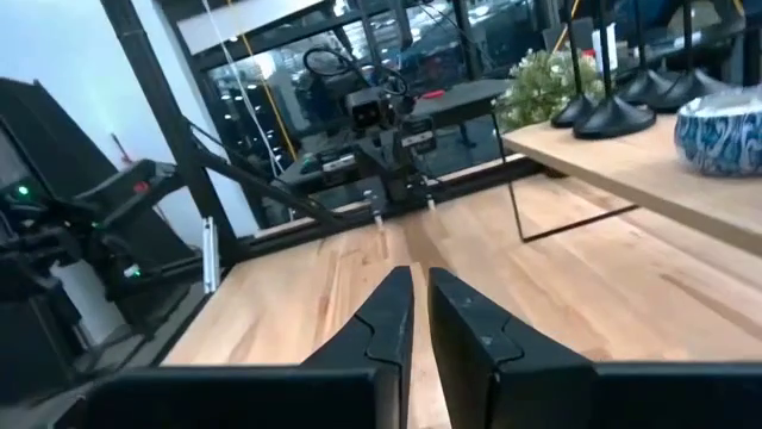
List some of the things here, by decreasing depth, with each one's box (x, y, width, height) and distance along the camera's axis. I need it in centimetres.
1. green potted plant: [495, 50, 110, 83]; 61.4 cm
2. black stand: [619, 0, 55, 105]; 41.6 cm
3. black stand: [550, 0, 43, 128]; 41.3 cm
4. black stand: [649, 0, 80, 113]; 35.5 cm
5. black stand: [574, 0, 82, 139]; 34.0 cm
6. wooden shelf: [504, 116, 258, 139]; 25.1 cm
7. blue white patterned bowl: [675, 88, 87, 88]; 20.0 cm

